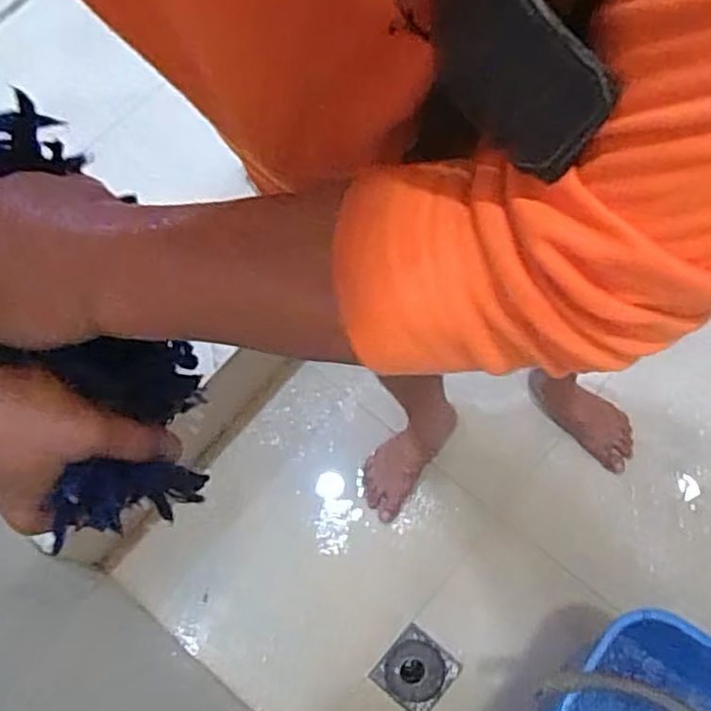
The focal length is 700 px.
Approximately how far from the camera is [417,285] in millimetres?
269

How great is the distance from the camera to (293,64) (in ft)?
1.023

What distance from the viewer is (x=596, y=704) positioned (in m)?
0.934

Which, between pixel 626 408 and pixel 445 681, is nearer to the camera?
pixel 445 681

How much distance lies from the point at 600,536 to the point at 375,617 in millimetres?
416

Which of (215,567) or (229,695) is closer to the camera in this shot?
(229,695)

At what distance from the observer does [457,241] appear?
0.260 metres

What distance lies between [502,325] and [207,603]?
3.533 feet

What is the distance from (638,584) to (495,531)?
0.865 feet

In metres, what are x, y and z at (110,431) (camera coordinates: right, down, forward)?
(-0.129, 0.042, 0.387)

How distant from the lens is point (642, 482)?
1.197 metres

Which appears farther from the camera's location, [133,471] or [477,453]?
[477,453]

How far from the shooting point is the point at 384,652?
3.725 feet

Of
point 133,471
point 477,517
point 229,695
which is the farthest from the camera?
point 477,517

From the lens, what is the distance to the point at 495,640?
1.125 meters

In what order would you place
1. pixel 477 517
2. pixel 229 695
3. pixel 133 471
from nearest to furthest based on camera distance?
pixel 133 471
pixel 229 695
pixel 477 517

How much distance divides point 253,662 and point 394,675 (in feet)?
0.763

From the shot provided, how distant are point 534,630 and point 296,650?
40.1cm

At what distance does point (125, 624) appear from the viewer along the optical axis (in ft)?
3.505

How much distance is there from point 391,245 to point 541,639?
1028 mm

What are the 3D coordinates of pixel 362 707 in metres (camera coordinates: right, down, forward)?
(0.012, 0.571, 1.093)

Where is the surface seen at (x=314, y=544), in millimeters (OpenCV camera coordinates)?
(-69, 335, 1227)

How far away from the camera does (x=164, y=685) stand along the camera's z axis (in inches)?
42.22
